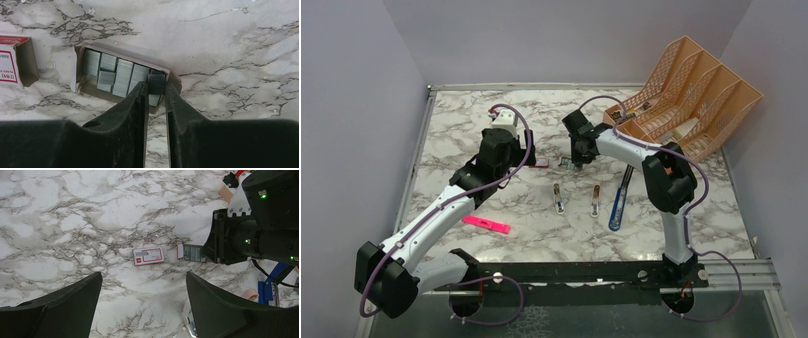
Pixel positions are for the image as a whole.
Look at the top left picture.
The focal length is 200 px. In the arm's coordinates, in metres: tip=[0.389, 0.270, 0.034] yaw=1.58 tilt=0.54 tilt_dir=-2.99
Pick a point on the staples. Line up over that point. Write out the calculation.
Staples: at (122, 72)
Going straight down, the gripper lands at: (156, 84)
Gap right in the image ≈ -0.029 m
Gap up in the image ≈ 0.005 m
Image right, in the arm's axes = (cos(yaw), sin(yaw)) = (cos(1.58), sin(1.58)) = (-0.009, 1.000)
Image up, in the arm's axes = (-sin(yaw), cos(yaw)) = (-1.000, -0.009)
Move = gap right × image right + gap up × image up = -0.029 × (-0.009, 1.000) + 0.005 × (-1.000, -0.009) = (-0.005, -0.029) m
New position = tip + move = (0.389, 0.270) + (-0.005, -0.029) = (0.384, 0.241) m
Length of the move = √((-0.005)² + (-0.029)²) = 0.029 m
Already lined up (within 0.02 m)? 0.029 ≥ 0.02, so no
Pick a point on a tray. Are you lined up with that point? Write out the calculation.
Tray: at (79, 71)
Going straight down, the gripper lands at: (156, 84)
Gap right in the image ≈ -0.064 m
Gap up in the image ≈ 0.007 m
Image right, in the arm's axes = (cos(yaw), sin(yaw)) = (cos(1.58), sin(1.58)) = (-0.009, 1.000)
Image up, in the arm's axes = (-sin(yaw), cos(yaw)) = (-1.000, -0.009)
Move = gap right × image right + gap up × image up = -0.064 × (-0.009, 1.000) + 0.007 × (-1.000, -0.009) = (-0.006, -0.064) m
New position = tip + move = (0.389, 0.270) + (-0.006, -0.064) = (0.383, 0.206) m
Length of the move = √((-0.006)² + (-0.064)²) = 0.064 m
Lined up (within 0.02 m)? 0.064 ≥ 0.02, so no
